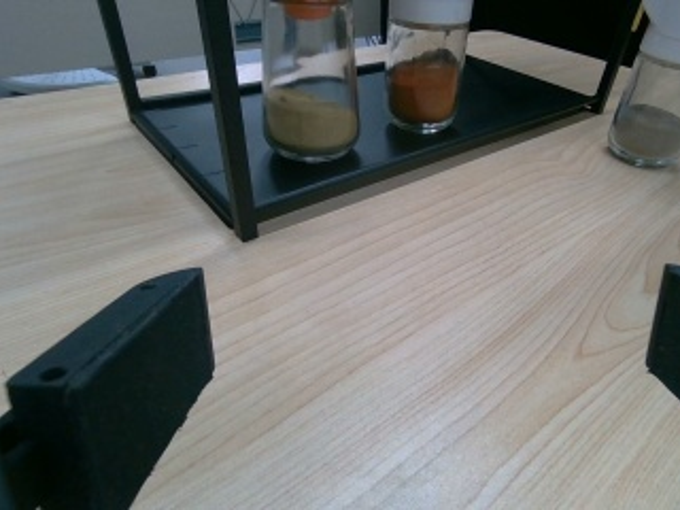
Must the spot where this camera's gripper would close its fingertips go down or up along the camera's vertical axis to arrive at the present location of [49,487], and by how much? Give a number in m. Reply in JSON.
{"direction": "down", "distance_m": 0.023}

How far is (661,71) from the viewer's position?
13.15 inches

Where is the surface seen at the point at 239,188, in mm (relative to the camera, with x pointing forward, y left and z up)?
(271, 57, 38)

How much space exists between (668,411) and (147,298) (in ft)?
0.722

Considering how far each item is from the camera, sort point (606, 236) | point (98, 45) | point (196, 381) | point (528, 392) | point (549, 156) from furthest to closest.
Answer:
point (98, 45) → point (549, 156) → point (606, 236) → point (528, 392) → point (196, 381)

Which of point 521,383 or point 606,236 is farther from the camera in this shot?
point 606,236

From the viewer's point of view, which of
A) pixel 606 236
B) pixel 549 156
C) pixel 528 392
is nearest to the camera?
pixel 528 392

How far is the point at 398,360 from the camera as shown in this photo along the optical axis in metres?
0.220

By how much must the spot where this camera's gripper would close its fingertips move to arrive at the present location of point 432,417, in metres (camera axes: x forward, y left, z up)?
(0.083, -0.020, -0.062)

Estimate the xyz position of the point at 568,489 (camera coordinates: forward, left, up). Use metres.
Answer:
(0.169, -0.088, -0.090)

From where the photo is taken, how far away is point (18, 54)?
131.0cm

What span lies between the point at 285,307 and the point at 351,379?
59 millimetres

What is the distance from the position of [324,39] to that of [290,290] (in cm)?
15.8

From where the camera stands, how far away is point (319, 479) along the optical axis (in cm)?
17.7

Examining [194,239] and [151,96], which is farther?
[151,96]

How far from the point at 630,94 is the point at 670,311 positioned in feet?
1.185

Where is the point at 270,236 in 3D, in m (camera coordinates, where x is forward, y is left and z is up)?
(0.299, 0.043, 0.011)

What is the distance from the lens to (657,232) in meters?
0.301

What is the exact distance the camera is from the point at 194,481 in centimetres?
17.9

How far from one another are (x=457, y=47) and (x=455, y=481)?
314 millimetres

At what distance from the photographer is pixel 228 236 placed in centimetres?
30.0

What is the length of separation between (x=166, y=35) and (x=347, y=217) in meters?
1.450

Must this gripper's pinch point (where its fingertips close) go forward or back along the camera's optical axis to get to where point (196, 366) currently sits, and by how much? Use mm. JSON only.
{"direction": "back", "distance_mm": 22}

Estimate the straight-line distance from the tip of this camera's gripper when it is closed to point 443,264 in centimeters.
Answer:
16.9

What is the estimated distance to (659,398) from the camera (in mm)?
198

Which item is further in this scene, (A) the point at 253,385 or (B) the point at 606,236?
(B) the point at 606,236

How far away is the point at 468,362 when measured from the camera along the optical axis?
0.218 meters
